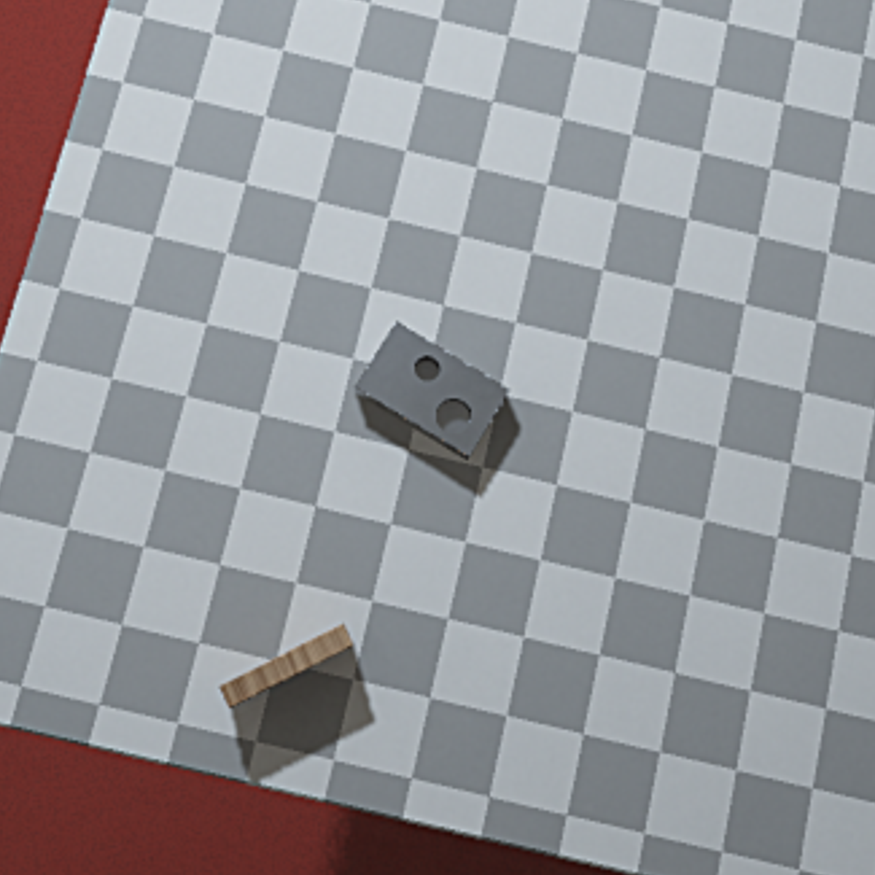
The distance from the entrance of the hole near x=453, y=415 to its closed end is 0.01 m.
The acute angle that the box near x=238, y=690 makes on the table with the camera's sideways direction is 26 deg.
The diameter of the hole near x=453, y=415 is 0.02 m.
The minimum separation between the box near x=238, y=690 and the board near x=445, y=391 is 0.11 m.
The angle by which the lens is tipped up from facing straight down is 8 deg.
